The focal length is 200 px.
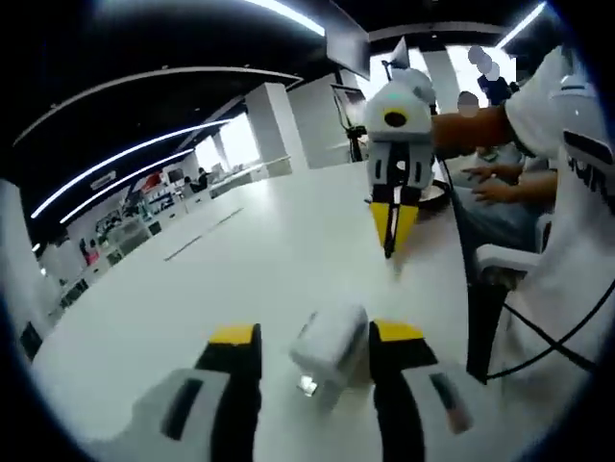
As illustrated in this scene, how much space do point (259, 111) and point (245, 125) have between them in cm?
99.4

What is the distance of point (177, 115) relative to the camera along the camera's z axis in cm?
249.8

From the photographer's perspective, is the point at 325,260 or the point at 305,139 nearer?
the point at 325,260

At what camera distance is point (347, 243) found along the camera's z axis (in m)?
0.372

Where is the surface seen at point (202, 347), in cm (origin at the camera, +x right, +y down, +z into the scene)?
(-12.6, 13.4, 17.8)

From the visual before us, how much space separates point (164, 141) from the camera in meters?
3.046

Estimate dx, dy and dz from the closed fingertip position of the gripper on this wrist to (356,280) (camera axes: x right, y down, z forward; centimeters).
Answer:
(5.7, 1.2, 11.8)

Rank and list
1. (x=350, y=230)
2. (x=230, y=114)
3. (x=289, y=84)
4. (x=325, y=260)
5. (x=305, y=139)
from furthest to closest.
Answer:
(x=305, y=139), (x=230, y=114), (x=289, y=84), (x=350, y=230), (x=325, y=260)

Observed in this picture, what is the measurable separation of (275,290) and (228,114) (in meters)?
4.372

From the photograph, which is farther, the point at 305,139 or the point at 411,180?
the point at 305,139

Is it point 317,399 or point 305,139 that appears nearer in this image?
point 317,399

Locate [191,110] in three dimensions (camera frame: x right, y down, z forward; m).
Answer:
(-2.086, -2.070, 2.586)

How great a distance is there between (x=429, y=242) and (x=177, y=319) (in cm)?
41.1

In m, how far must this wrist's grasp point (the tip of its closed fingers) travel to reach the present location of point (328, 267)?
0.178

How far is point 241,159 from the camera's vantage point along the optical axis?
500.3 cm

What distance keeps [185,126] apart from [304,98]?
8.840ft

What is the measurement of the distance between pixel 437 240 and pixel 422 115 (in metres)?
0.181

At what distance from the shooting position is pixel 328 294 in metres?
0.232

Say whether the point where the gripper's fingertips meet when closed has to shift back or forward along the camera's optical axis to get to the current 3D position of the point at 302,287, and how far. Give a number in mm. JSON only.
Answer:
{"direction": "forward", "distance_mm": 142}

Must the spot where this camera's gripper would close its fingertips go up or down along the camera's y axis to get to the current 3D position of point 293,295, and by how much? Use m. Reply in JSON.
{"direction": "down", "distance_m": 0.034}

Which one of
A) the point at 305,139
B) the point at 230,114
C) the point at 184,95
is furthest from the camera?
the point at 305,139

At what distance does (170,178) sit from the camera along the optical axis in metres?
3.907

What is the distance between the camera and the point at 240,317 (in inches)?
8.99

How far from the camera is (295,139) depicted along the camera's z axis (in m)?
3.902

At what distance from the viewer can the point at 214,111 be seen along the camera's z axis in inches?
120.40

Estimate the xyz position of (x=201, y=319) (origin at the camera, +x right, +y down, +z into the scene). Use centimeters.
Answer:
(-16.0, 12.8, 24.0)

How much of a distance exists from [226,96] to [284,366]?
12.710ft
